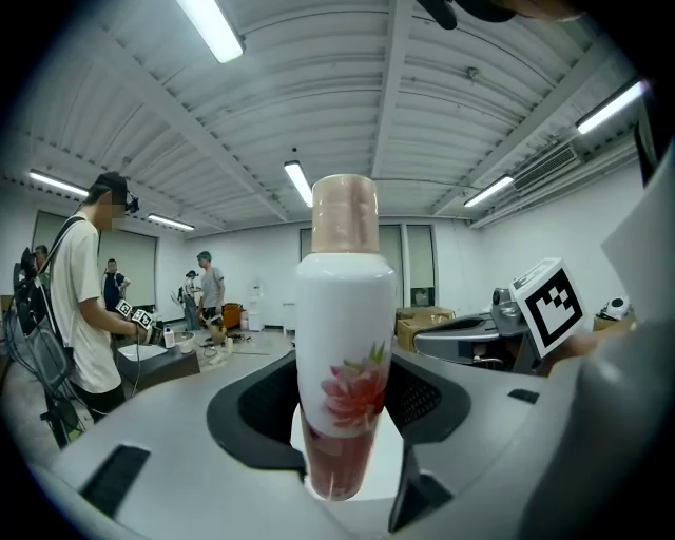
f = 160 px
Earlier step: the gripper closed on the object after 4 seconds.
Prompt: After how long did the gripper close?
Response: 4 seconds

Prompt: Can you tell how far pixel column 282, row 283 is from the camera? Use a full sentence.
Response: In camera coordinates, pixel column 282, row 283 has a depth of 3.80 m.

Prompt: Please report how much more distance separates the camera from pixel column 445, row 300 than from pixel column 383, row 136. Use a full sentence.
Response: Taking pixel column 383, row 136 as the reference, pixel column 445, row 300 is farther away by 2.08 m.

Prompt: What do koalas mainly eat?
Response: Eucalyptus leaves

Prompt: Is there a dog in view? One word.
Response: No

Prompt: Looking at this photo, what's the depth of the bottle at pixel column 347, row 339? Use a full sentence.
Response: The picture puts the bottle at pixel column 347, row 339 at a depth of 0.06 m.

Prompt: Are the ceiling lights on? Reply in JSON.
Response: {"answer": "yes"}

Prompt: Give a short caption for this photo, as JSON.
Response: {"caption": "A floral-patterned container held by a gripper in a busy white workspace"}

